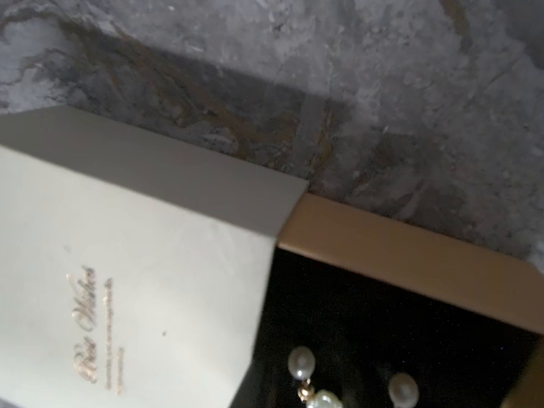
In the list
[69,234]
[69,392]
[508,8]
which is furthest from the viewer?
[69,392]

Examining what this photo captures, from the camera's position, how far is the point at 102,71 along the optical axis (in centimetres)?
11.7

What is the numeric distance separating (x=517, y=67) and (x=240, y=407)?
10.0cm

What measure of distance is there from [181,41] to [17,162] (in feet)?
0.173

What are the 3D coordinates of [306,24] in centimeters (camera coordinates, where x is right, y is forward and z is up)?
(1.0, 9.0, 4.7)

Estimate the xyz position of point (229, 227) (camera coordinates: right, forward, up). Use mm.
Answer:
(-9, 80, -5)

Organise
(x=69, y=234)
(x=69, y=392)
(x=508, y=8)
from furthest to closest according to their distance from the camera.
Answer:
1. (x=69, y=392)
2. (x=69, y=234)
3. (x=508, y=8)

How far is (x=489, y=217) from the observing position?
9.2 centimetres

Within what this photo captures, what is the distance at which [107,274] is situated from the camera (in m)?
0.097

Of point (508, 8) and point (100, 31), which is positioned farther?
point (100, 31)

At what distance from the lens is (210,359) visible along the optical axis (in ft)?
0.314

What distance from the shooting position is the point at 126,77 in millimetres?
115

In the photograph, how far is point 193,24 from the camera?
101mm

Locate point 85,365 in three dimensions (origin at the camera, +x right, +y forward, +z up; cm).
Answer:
(-5.5, 11.4, -4.4)

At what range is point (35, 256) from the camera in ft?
0.339

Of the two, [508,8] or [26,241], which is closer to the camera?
[508,8]

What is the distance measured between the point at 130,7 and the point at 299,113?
0.199 ft

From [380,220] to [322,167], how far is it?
2.3 cm

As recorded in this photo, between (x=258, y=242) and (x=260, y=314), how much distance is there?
18mm

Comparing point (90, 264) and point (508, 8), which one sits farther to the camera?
point (90, 264)

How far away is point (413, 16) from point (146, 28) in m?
0.080

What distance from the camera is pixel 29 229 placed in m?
0.100

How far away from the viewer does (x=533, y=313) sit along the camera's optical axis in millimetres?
72
